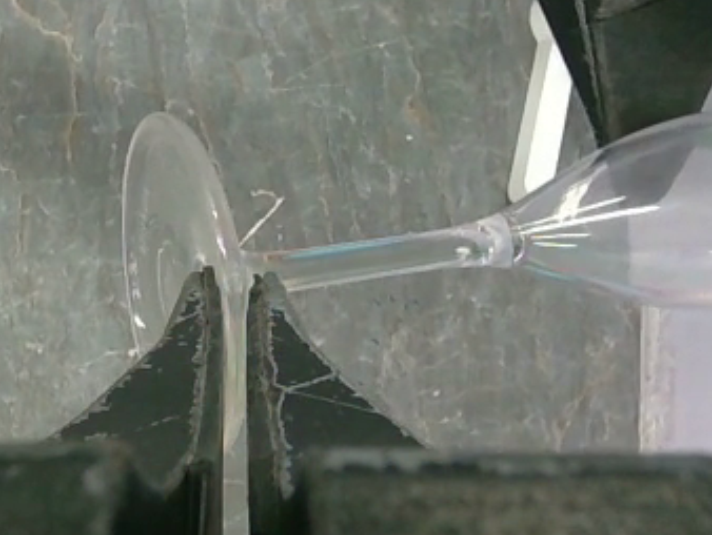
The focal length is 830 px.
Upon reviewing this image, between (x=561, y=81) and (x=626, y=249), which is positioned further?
(x=561, y=81)

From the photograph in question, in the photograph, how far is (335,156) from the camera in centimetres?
58.8

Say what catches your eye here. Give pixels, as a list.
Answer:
- stem (386, 255)

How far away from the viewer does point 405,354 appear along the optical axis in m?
0.610

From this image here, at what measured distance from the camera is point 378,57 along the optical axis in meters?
0.616

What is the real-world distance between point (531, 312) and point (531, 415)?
3.17 inches

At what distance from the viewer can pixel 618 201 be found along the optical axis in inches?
7.94

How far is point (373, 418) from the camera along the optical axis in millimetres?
87

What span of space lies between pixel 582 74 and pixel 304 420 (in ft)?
0.617

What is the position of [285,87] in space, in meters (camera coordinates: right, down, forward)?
(-0.050, -0.126, 0.568)

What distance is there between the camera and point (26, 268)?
459 mm

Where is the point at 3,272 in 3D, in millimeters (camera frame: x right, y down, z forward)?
(-202, 4, 451)

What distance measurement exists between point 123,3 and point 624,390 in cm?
51.9

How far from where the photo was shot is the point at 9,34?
1.508ft

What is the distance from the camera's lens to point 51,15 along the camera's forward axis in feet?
1.560

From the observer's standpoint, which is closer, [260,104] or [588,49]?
[588,49]

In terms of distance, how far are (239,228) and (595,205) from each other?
365 millimetres

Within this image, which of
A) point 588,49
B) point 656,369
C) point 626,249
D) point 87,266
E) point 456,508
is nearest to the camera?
point 456,508
